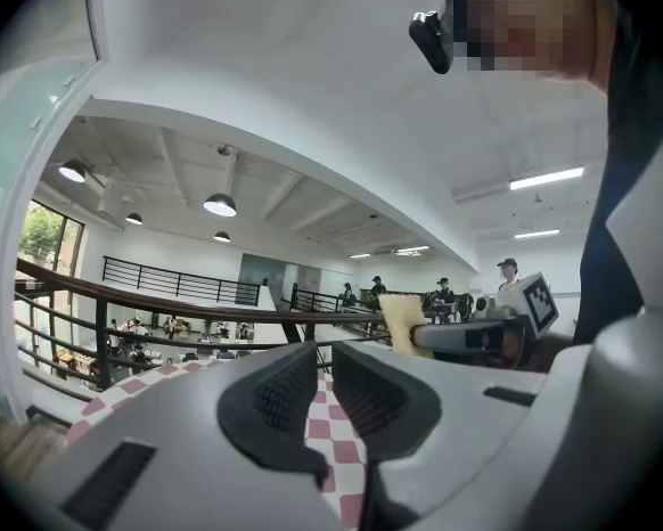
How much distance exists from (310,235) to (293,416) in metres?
6.54

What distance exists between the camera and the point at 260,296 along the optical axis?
19.406ft

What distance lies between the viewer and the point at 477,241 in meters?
4.59

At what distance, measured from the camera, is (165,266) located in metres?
4.28

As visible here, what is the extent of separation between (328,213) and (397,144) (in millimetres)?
3068

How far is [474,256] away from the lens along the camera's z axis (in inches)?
169.30

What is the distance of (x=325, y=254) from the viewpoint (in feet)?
22.19

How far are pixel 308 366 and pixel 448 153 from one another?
3262 mm

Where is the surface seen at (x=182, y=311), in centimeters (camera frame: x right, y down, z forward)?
(-79.9, 25.9, 73.4)

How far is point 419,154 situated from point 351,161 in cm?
163.6

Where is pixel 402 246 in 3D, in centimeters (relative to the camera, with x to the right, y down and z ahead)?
(261.3, -67.8, 603.4)

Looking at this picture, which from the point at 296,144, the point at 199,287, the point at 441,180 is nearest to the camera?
the point at 296,144

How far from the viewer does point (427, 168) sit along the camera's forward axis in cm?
248.2

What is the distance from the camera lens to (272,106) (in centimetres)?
100.7

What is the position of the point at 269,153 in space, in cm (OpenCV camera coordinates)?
(-46.6, -85.3, 110.9)

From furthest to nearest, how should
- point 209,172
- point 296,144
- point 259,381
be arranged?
point 209,172
point 296,144
point 259,381

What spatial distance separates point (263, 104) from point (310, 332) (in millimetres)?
1798

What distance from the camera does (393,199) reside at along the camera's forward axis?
181.9 cm

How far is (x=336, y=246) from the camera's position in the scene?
6.82m

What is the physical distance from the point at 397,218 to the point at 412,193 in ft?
1.65

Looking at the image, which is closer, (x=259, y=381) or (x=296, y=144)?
(x=259, y=381)

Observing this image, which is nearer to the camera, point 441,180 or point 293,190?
point 441,180

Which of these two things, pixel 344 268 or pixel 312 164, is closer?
pixel 312 164
